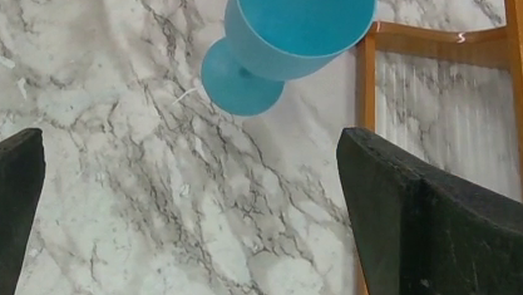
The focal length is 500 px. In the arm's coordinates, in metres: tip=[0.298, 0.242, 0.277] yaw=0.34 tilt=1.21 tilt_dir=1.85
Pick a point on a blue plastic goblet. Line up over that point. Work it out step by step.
Blue plastic goblet: pixel (302, 1)
Where the gripper would land: (144, 203)
Gap right in the image ~ 0.095 m
Gap up in the image ~ 0.125 m
Image right, in the arm's axes = (cos(yaw), sin(yaw)) = (cos(0.34), sin(0.34)) = (0.943, 0.333)
Image up, in the arm's axes = (-sin(yaw), cos(yaw)) = (-0.333, 0.943)
Move = gap right * image right + gap up * image up = 0.095 * (0.943, 0.333) + 0.125 * (-0.333, 0.943) = (0.048, 0.150) m
Target = tip + move = (0.298, 0.242) + (0.048, 0.150) = (0.346, 0.392) m
Distance to move = sqrt(0.048**2 + 0.150**2) = 0.157 m
Lined up before the move (within 0.02 m)? 0.157 >= 0.02, so no
